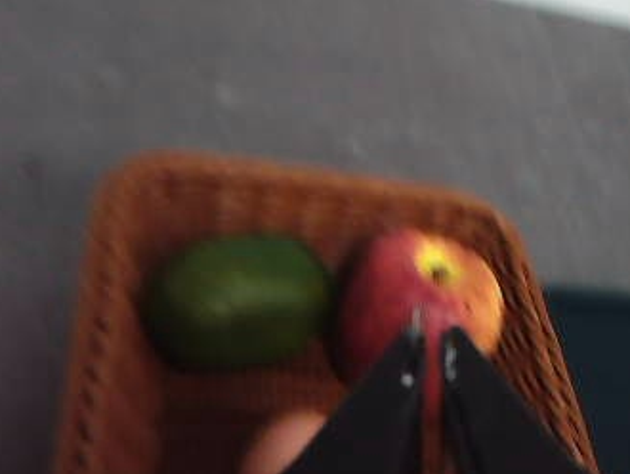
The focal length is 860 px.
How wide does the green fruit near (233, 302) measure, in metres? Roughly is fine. 0.05 m.
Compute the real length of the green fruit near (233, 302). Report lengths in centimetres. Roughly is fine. 8 cm.
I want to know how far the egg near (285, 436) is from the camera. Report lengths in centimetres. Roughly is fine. 32 cm.
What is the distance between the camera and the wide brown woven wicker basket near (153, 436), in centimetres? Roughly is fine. 34 cm.
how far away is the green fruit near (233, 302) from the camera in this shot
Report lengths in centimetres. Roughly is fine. 35 cm.
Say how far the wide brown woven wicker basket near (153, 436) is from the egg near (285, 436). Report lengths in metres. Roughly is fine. 0.06 m.
